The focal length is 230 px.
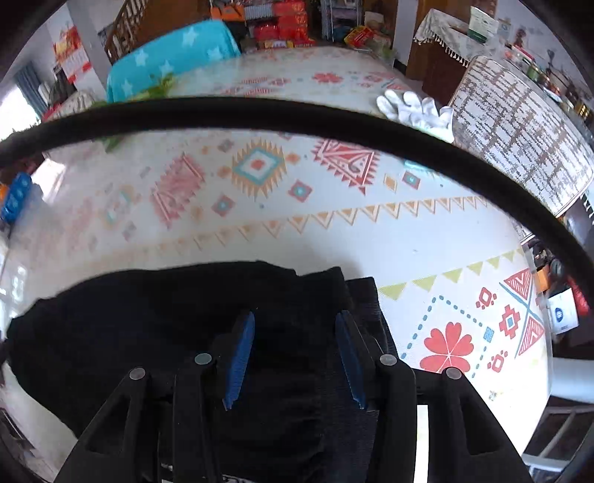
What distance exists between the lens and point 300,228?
0.598 ft

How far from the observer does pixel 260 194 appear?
199 mm

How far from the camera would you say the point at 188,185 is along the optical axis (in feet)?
0.695

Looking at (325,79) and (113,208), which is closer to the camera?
(113,208)

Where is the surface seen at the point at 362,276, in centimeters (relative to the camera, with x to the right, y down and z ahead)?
(5.1, 1.5, 16.3)

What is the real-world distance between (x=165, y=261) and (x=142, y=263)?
2.9 centimetres

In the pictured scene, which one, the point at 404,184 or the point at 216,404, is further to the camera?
the point at 404,184

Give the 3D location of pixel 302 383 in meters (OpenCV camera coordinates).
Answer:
(0.005, 0.078, 0.125)

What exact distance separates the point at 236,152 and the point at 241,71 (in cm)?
28.1

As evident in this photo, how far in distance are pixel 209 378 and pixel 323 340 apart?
0.080 meters

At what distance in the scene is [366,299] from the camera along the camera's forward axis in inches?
5.58

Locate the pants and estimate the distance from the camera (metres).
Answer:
[149, 320], 0.140 metres

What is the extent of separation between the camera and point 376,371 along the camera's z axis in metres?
0.071

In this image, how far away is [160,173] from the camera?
0.742 ft

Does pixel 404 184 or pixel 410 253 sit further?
pixel 404 184

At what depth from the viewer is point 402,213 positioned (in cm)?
18.2

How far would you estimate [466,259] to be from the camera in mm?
161

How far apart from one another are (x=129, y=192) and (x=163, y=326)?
0.617ft

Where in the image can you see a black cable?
[297,115]
